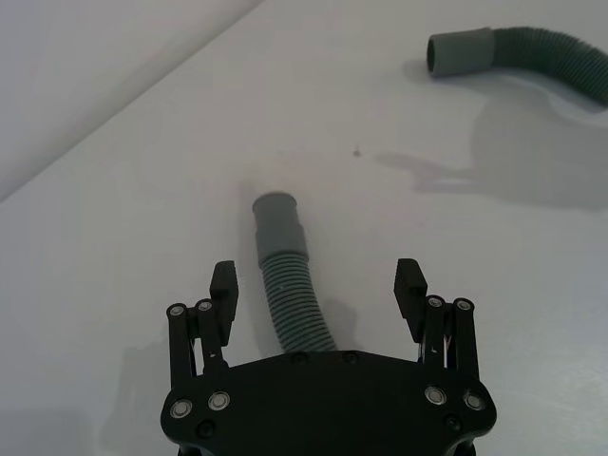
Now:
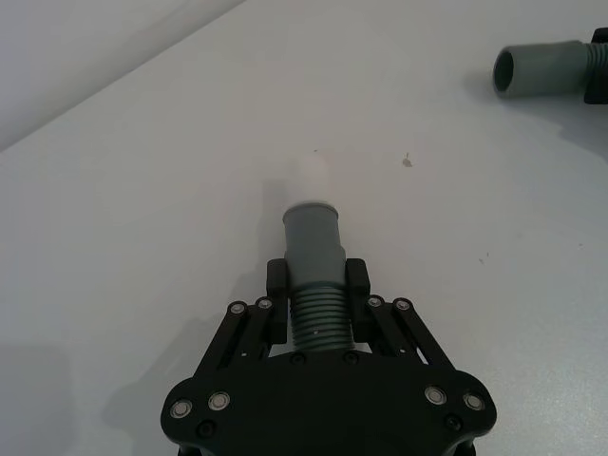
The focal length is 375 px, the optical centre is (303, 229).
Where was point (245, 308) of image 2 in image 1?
moved
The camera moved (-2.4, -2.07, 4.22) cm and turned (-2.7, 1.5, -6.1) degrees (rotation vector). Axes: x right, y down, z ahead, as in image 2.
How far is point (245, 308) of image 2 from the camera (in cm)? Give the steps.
In image 1: it moved, so can't triangulate
Estimated depth ≈ 14.8 cm
